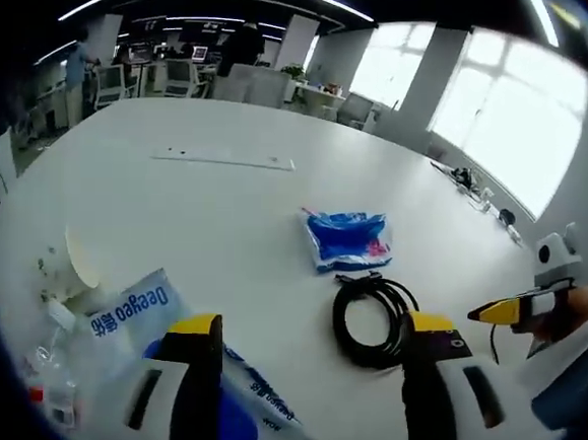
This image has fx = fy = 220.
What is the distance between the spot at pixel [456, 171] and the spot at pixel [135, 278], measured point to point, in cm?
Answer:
roughly 162.7cm
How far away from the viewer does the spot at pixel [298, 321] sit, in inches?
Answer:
Estimated at 7.6in.
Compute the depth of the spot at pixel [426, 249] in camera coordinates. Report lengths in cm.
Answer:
The camera is 35.0cm from the spot at pixel [426, 249].
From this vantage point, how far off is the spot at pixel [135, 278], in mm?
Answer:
Estimated at 173mm.
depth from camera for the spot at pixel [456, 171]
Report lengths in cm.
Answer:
Close to 112.2cm.
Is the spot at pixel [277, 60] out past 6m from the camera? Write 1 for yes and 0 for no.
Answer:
0
